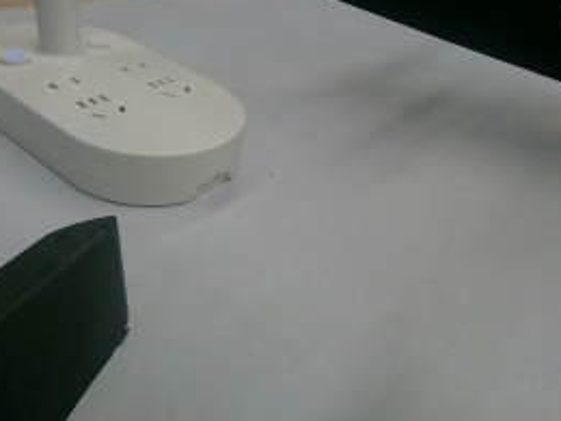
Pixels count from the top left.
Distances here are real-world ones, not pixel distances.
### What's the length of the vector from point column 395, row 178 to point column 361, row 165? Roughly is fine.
1 in

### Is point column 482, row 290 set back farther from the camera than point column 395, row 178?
no

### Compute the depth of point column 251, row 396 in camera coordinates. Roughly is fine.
6 in

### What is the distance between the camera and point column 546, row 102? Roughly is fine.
18 in

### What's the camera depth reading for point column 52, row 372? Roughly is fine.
3 in

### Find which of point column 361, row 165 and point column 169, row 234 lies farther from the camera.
point column 361, row 165

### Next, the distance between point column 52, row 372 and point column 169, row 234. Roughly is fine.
6 in

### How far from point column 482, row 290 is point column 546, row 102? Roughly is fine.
13 in

